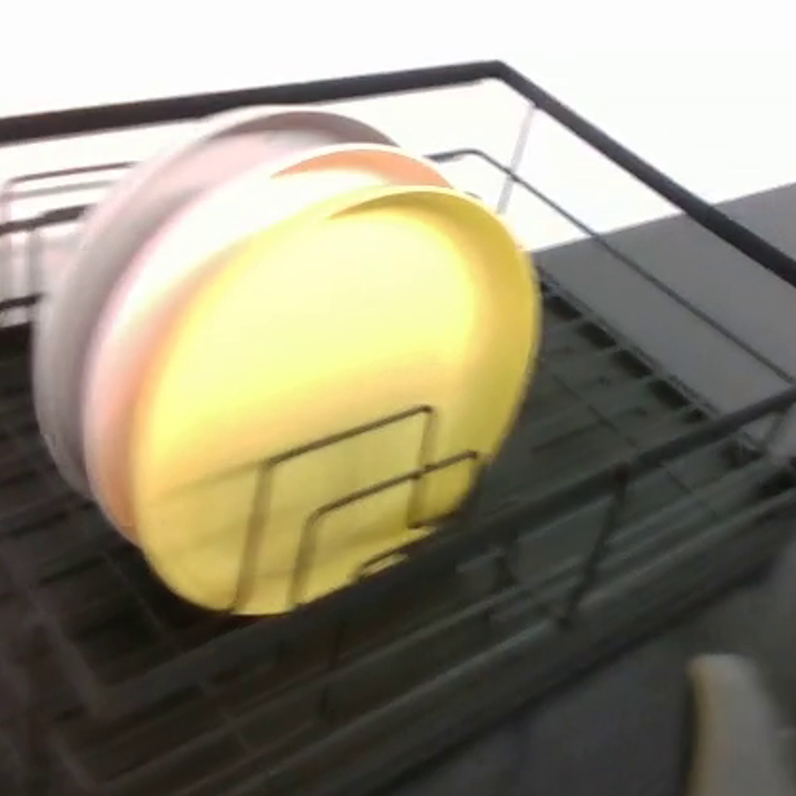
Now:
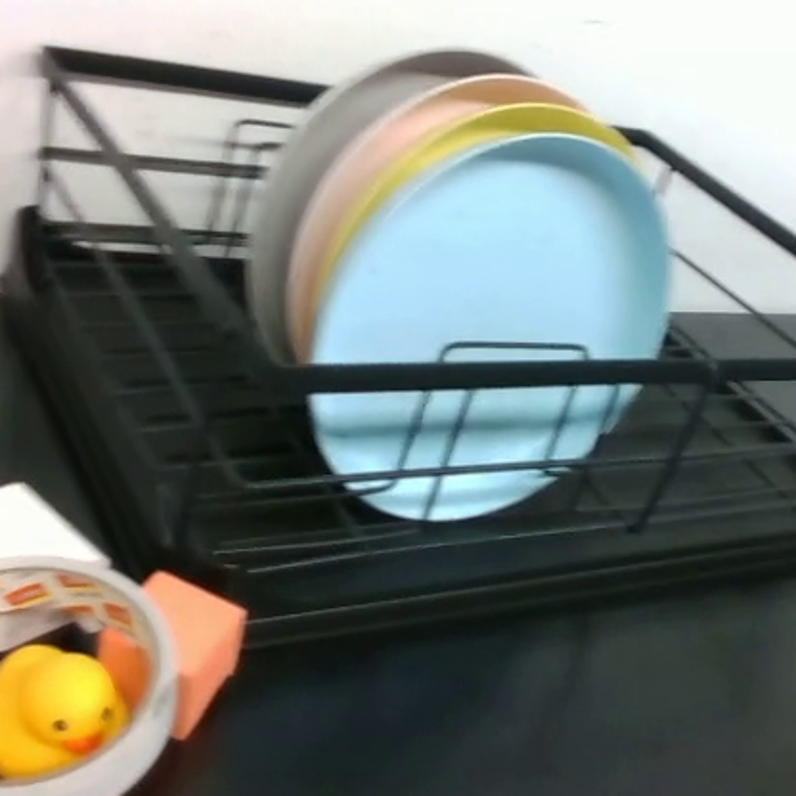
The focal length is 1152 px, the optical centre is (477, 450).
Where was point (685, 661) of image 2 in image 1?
[634, 770]
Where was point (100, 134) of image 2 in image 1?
out of view
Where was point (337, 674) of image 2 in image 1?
out of view
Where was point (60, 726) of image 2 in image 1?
out of view
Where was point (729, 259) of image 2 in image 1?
[613, 173]
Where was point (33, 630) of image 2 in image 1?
out of view
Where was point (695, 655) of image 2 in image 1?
[643, 757]
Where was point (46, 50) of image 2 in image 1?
out of view
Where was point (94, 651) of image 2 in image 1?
out of view
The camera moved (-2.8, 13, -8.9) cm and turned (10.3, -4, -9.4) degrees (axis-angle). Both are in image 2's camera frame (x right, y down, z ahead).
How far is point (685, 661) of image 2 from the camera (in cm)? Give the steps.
In image 1: (634, 770)
Lens distortion: small
Corrected for the turn = (634, 770) rotated by (-10.3, 4, 9.4) degrees = (654, 1043)
Disparity in y = 1043 - 661 = 382 px
Pixels from centre = 1043 - 450 = 593 px
Depth = (focal length × move down - pixels from centre × move ahead) / disparity = (1152 × 13 - 593 × (-8.9)) / 382 = (14976 - (-5277.7)) / 382 = 20253.7 / 382 = 53.0 cm
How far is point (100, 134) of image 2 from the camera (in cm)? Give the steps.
In image 1: out of view, so can't triangulate
Estimated depth ≈ 52.9 cm
